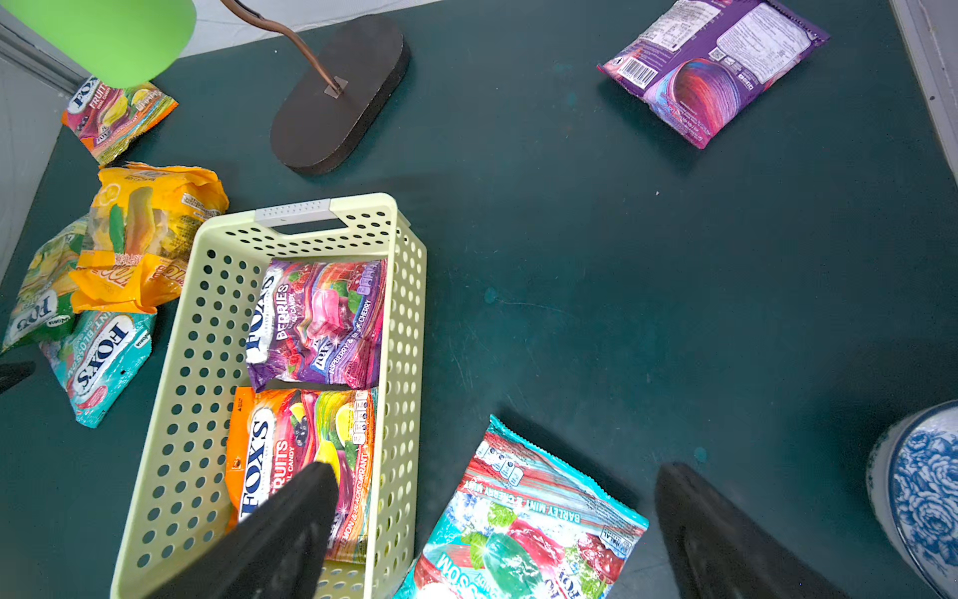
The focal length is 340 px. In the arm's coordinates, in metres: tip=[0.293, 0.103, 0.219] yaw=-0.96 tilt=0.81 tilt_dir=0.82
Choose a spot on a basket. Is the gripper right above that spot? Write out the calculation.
Basket: pixel (181, 508)
Spot straight below the gripper: (542, 436)
Error right in the image ≈ -0.306 m
Error up in the image ≈ -0.058 m
Image right, in the arm's axes = (cos(yaw), sin(yaw)) = (cos(-0.96), sin(-0.96)) = (0.574, -0.819)
Image up, in the arm's axes = (-sin(yaw), cos(yaw)) = (0.819, 0.574)
Move = error right × image right + error up × image up = -0.306 × (0.574, -0.819) + (-0.058) × (0.819, 0.574) = (-0.223, 0.217) m
Target = tip + move = (0.293, 0.103) + (-0.223, 0.217) = (0.070, 0.320) m
Length of the move = √((-0.223)² + 0.217²) = 0.311 m
Lined up (within 0.02 m)? 0.311 ≥ 0.02, so no
